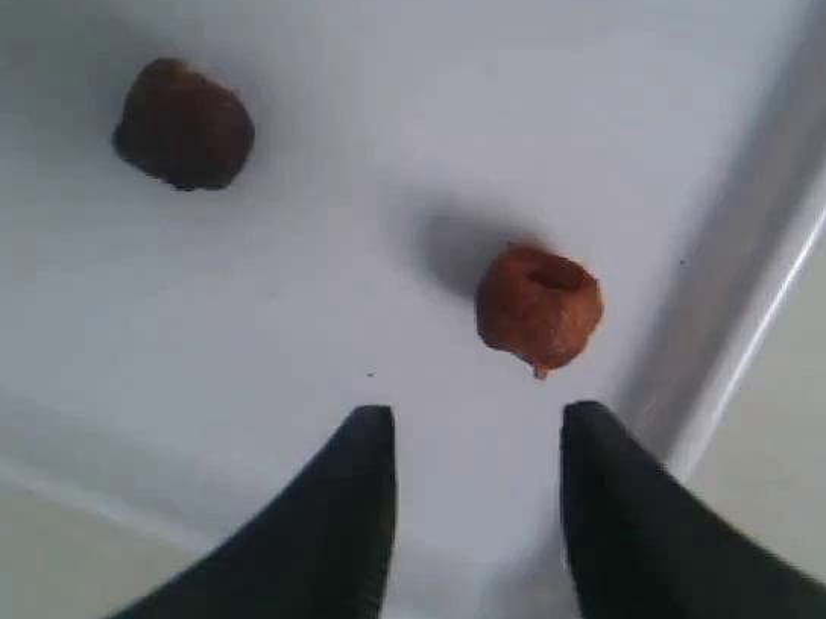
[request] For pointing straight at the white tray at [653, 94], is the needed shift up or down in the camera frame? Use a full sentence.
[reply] From the wrist cam's viewpoint, getting the tool on the white tray at [653, 94] means going up.
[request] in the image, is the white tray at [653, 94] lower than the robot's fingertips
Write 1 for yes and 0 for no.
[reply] 0.
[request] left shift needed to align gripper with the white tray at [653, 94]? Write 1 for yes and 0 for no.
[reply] 0
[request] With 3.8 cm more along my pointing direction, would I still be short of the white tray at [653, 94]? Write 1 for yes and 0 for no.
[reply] 1
